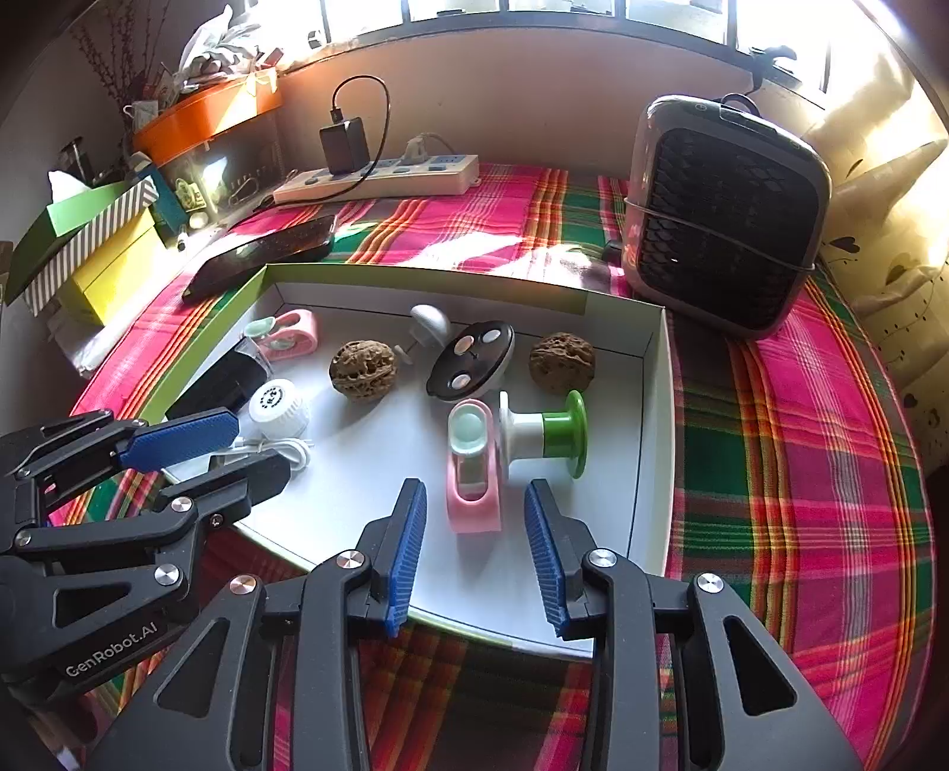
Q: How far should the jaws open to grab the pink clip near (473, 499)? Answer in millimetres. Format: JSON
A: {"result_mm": 17}
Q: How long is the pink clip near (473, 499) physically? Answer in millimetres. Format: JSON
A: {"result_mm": 47}
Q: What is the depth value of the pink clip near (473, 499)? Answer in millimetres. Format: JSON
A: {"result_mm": 120}
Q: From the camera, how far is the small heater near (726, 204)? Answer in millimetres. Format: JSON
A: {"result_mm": 131}
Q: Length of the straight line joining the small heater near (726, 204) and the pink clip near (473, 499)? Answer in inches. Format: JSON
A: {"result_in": 7.2}
